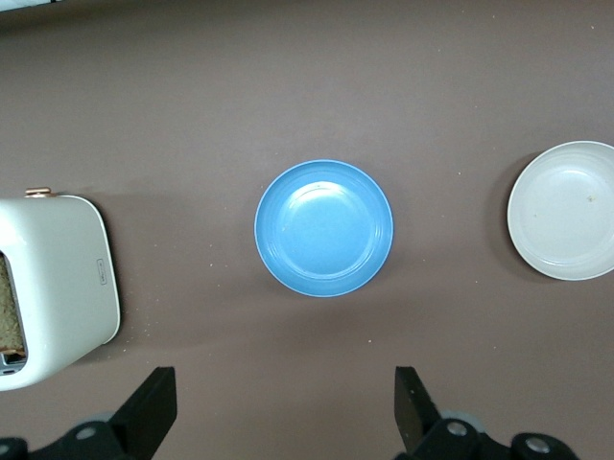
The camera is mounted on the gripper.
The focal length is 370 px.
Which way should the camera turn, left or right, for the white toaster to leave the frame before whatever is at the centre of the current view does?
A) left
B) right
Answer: B) right
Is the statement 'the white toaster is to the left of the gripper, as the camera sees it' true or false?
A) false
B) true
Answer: B) true
